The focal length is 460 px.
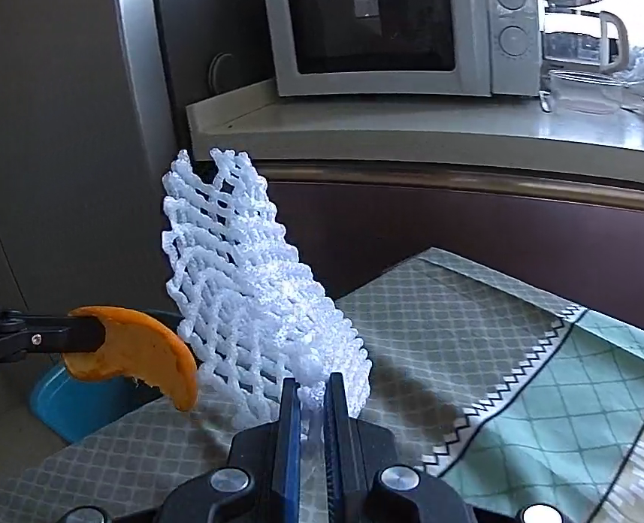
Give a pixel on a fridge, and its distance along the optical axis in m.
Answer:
(41,58), 0.567 m

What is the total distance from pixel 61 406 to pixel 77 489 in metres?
0.20

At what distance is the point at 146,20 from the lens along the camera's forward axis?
1.770ft

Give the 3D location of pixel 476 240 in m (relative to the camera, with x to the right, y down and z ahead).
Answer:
(0.200, -0.028, 0.577)

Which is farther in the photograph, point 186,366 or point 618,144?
point 618,144

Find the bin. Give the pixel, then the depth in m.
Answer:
(72, 397), 0.410 m

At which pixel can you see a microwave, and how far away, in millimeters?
(401, 21), 655 millimeters

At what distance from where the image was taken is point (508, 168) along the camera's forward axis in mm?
528

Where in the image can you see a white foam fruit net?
(259,300)

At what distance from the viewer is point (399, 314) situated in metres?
0.35

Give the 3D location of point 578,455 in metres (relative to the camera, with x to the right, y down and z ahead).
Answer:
(0.145, 0.107, 0.214)

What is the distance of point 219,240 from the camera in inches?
6.08

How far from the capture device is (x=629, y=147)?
44.8cm

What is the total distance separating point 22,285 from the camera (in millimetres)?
885

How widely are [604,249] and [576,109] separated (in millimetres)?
258

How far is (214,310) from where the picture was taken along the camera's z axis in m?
0.15

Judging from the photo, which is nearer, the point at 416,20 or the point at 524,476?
the point at 524,476

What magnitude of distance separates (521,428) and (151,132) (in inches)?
22.39

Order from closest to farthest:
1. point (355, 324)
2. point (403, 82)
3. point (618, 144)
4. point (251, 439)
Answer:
1. point (251, 439)
2. point (355, 324)
3. point (618, 144)
4. point (403, 82)

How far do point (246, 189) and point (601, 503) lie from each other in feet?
0.76

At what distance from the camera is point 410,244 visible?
615 millimetres
